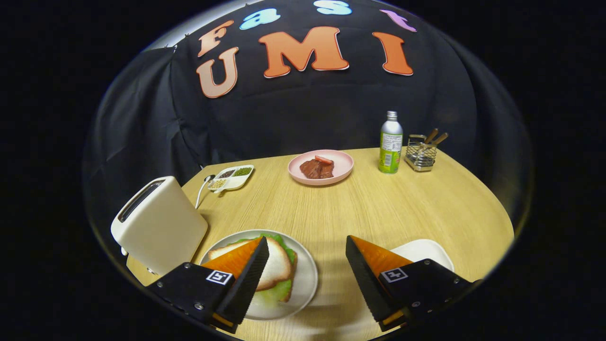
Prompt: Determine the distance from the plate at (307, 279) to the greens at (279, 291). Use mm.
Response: 47

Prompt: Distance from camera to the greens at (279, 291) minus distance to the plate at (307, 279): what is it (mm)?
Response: -27

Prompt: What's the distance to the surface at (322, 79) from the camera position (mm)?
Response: 540

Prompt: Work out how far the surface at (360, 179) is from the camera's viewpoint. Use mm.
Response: 436

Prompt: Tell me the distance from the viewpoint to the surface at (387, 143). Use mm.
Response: 380

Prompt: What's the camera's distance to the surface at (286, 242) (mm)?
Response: 237

